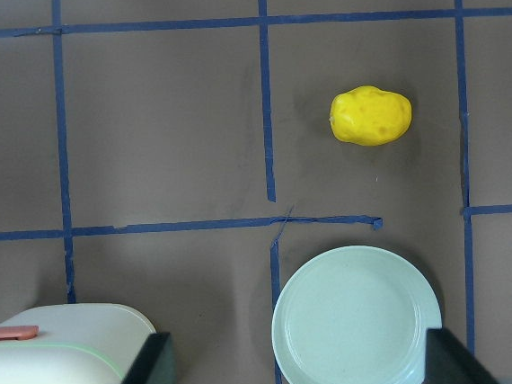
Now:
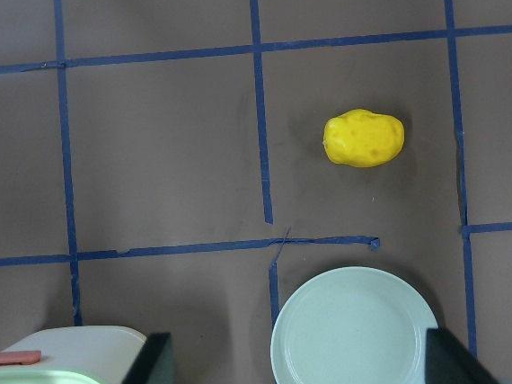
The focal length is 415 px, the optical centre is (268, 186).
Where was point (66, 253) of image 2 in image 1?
[60, 228]
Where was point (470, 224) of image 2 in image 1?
[471, 205]
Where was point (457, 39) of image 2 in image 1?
[465, 19]
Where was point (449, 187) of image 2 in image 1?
[452, 168]
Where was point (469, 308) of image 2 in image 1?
[468, 288]
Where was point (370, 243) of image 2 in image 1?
[373, 223]
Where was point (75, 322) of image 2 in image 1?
[69, 300]
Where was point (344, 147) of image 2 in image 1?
[352, 124]
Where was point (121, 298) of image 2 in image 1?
[118, 275]
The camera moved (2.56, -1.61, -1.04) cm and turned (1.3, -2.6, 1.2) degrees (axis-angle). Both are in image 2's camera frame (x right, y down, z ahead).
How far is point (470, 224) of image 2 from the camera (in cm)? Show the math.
In image 1: (471, 205)
Lens distortion: small
Corrected for the turn = (471, 205) rotated by (-1.3, 2.6, -1.2) degrees = (496, 210)
Parallax in x = 496 - 470 = 26 px
Pixels from centre = 496 - 268 = 228 px
Depth = (focal length * move right - pixels from centre * move ahead) / parallax = (415 * 2.56 - 228 * (-1.04)) / 26 = (1062.4 - (-237.12)) / 26 = 1299.52 / 26 = 50.0 cm
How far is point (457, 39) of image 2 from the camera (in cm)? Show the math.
In image 1: (465, 19)
Lens distortion: small
Corrected for the turn = (465, 19) rotated by (-1.3, 2.6, -1.2) degrees = (483, 22)
Parallax in x = 483 - 457 = 26 px
Pixels from centre = 483 - 268 = 215 px
Depth = (focal length * move right - pixels from centre * move ahead) / parallax = (415 * 2.56 - 215 * (-1.04)) / 26 = (1062.4 - (-223.6)) / 26 = 1286 / 26 = 49.5 cm
